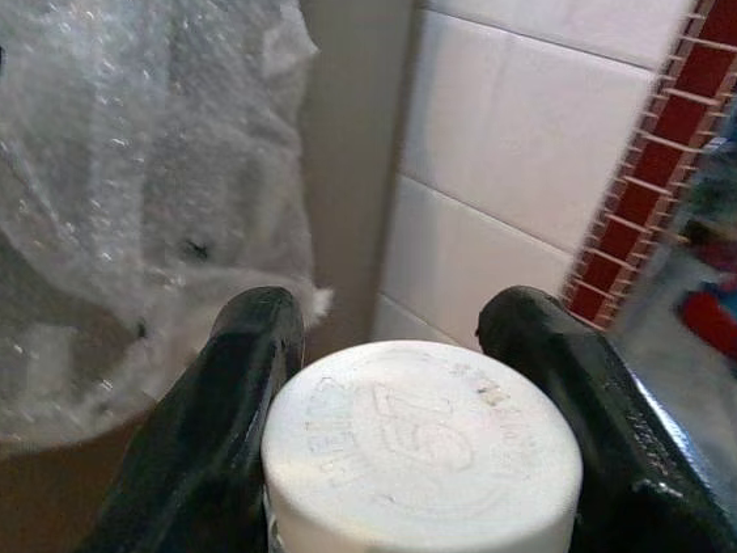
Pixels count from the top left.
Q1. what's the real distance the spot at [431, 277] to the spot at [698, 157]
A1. Approx. 37.4 cm.

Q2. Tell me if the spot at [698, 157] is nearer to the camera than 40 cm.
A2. Nope.

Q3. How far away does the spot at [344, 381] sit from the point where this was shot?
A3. Approx. 7.1 cm.

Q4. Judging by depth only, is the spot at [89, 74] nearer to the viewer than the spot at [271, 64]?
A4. Yep.

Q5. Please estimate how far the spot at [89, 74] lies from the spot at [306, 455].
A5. Approx. 25.7 cm.

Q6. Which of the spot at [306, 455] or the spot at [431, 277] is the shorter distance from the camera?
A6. The spot at [306, 455].

